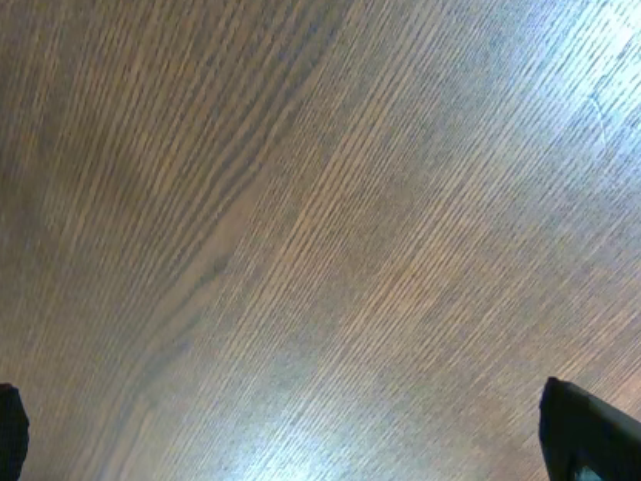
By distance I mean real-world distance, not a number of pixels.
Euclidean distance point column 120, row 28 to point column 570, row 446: 18.5 cm
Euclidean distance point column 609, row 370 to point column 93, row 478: 29.4 cm
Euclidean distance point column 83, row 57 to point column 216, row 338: 14.1 cm
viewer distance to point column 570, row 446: 9.0 cm
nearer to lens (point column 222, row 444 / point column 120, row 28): Point column 120, row 28
